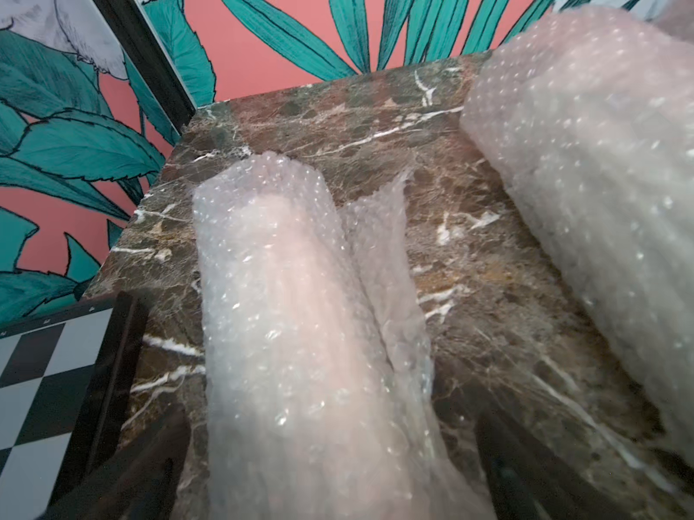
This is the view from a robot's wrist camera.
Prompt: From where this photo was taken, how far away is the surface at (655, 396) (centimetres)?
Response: 11.7 centimeters.

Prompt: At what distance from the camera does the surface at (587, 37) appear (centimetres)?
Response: 15.1 centimeters.

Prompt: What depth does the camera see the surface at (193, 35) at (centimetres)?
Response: 35.9 centimeters.

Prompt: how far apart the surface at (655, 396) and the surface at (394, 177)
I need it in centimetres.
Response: 18.1 centimeters.

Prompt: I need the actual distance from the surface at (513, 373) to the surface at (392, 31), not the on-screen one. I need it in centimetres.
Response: 37.3 centimeters.

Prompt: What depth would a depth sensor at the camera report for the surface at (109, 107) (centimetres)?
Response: 32.2 centimeters.

